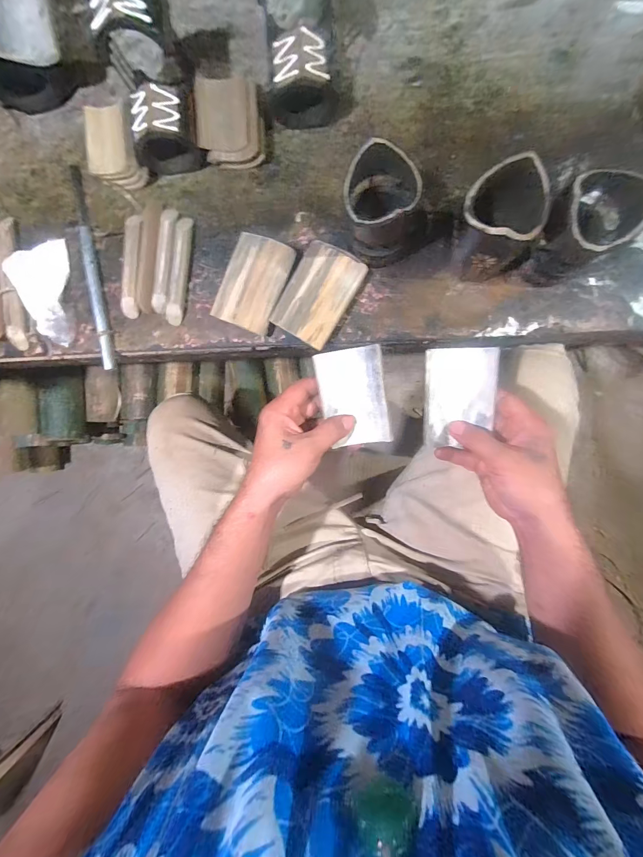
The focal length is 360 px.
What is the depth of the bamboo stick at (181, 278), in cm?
40.6
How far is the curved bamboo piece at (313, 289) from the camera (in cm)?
39.4
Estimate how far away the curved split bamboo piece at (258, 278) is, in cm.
39.6
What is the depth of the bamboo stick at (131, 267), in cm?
40.8
